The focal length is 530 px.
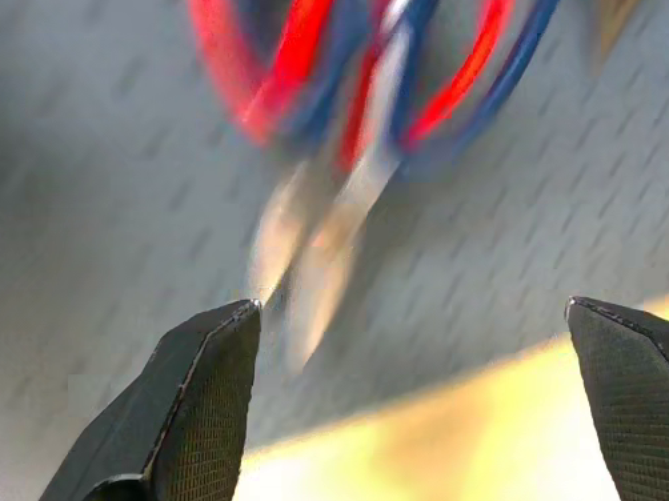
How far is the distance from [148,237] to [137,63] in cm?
7.4

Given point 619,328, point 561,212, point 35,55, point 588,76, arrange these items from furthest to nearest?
point 561,212 → point 588,76 → point 35,55 → point 619,328

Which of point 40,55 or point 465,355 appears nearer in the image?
point 40,55

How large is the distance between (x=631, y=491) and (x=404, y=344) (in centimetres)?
24.0

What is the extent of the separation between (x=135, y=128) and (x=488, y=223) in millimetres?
176

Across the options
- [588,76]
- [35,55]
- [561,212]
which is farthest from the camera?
[561,212]

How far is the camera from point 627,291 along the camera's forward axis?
342mm

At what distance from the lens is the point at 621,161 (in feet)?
0.91

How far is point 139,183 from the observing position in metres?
0.21

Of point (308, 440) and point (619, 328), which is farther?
point (308, 440)

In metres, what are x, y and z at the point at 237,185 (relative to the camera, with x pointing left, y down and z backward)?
(0.040, -0.027, -0.224)

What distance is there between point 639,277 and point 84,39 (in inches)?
13.37

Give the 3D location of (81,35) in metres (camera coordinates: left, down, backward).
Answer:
(0.084, -0.072, -0.181)

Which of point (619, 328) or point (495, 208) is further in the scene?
point (495, 208)

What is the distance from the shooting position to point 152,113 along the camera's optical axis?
0.658 ft

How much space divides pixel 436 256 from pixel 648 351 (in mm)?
207

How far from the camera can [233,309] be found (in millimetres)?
95

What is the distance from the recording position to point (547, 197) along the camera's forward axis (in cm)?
27.6

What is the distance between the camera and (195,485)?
68mm

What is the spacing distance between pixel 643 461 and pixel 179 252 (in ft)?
0.66

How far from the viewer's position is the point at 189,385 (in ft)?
0.23

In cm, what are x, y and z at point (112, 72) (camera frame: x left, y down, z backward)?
(7.8, -6.3, -19.0)

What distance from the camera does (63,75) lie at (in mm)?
187
